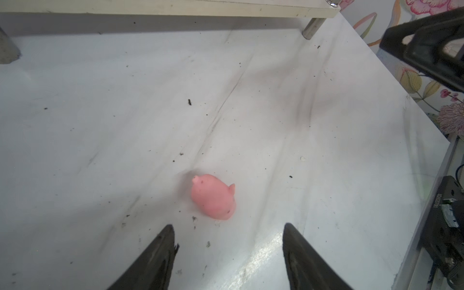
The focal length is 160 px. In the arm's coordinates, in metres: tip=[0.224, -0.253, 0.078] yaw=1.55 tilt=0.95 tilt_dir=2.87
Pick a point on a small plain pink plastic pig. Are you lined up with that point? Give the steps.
Small plain pink plastic pig: at (213, 197)
Spot straight below the gripper: (203, 230)
Gap right in the image ≈ 0.002 m
Gap up in the image ≈ 0.025 m
Image right, in the arm's axes = (cos(yaw), sin(yaw)) = (cos(1.55), sin(1.55)) = (0.021, 1.000)
Image up, in the arm's axes = (-sin(yaw), cos(yaw)) = (-1.000, 0.021)
Move = gap right · image right + gap up · image up = 0.002 · (0.021, 1.000) + 0.025 · (-1.000, 0.021) = (-0.025, 0.003) m
Goal = tip + move = (0.224, -0.253) + (-0.025, 0.003) = (0.199, -0.250) m
Length of the move = √((-0.025)² + 0.003²) = 0.025 m
Lined up (within 0.02 m)? 0.025 ≥ 0.02, so no
